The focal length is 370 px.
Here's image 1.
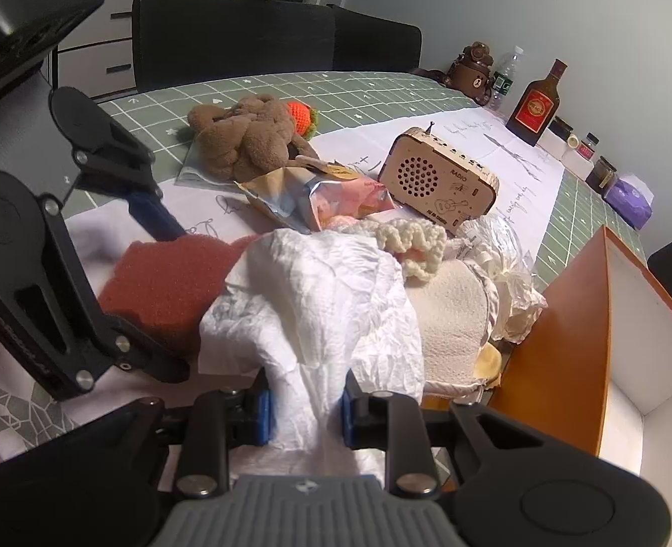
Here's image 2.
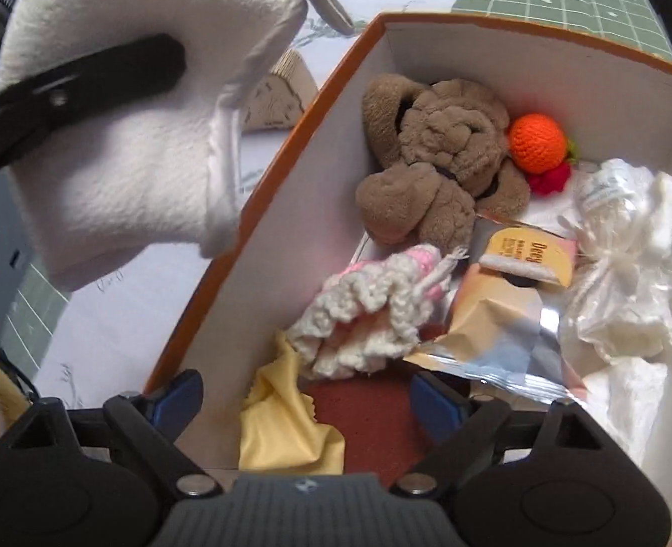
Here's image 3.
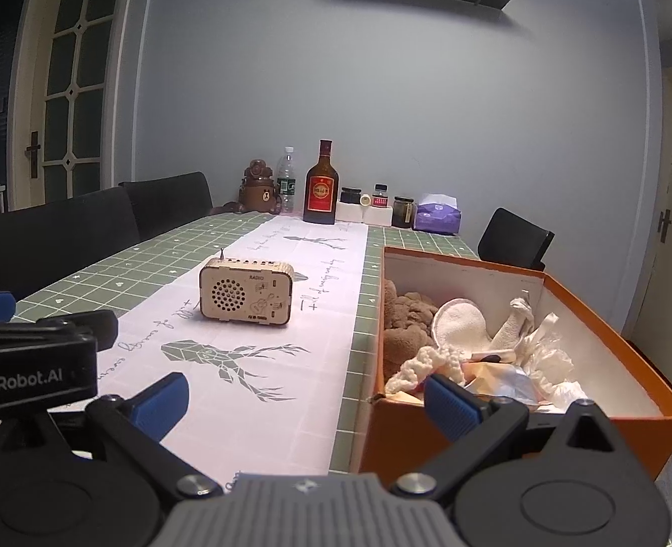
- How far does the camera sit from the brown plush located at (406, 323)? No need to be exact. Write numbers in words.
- thirty-eight centimetres
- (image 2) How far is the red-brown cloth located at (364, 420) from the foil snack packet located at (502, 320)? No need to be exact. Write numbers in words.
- nine centimetres
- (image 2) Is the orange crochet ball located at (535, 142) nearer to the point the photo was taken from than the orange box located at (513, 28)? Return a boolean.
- false
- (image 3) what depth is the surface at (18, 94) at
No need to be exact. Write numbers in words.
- one hundred twenty-four centimetres
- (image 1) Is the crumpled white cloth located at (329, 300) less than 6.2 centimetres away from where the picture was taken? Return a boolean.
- false
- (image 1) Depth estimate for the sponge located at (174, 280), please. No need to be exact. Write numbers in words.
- eighteen centimetres
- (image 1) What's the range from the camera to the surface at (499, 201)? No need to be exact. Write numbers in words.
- fifty centimetres
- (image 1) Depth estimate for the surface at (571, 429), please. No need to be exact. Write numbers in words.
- twelve centimetres
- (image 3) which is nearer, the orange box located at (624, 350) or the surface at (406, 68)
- the orange box located at (624, 350)
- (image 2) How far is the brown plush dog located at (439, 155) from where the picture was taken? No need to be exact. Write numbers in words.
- twenty-one centimetres
